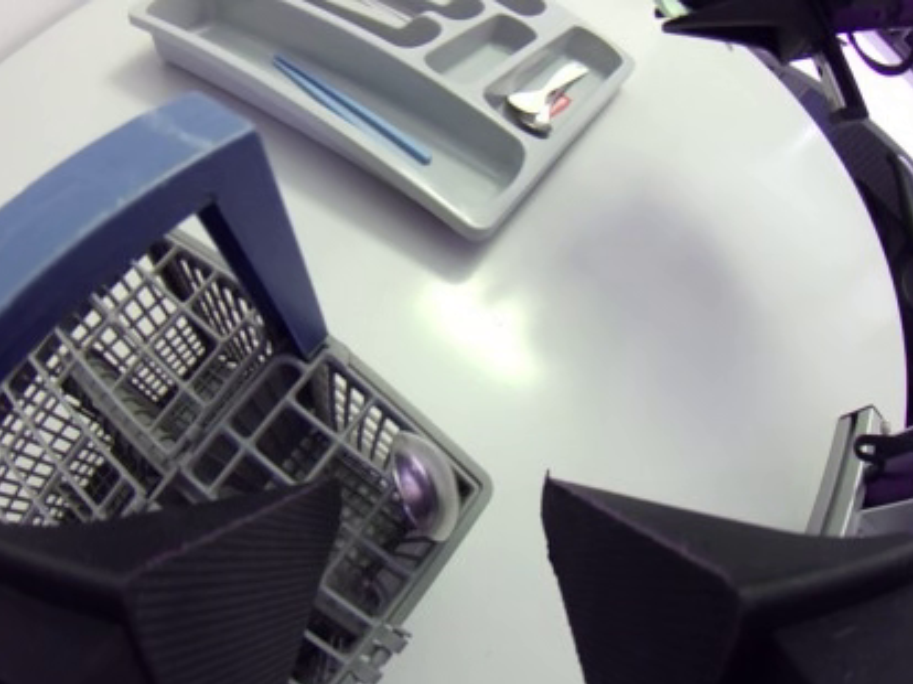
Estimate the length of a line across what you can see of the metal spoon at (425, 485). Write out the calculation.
Physical size: about 1.5 cm
Edge pixels: (397, 498), (453, 474)
Size in pixels = sqrt((453 - 397)^2 + (498 - 474)^2) = 61 px
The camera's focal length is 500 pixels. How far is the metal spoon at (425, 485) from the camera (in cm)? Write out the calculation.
Depth = focal length * physical size / size in pixels = 500 * 1.5 / 61 = 12.3 cm
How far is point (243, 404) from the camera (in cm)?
12.7
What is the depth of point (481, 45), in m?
0.366
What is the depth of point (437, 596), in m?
0.232
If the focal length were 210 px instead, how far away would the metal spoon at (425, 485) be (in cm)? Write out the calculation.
Depth = focal length * physical size / size in pixels = 210 * 1.5 / 61 = 5.2 cm
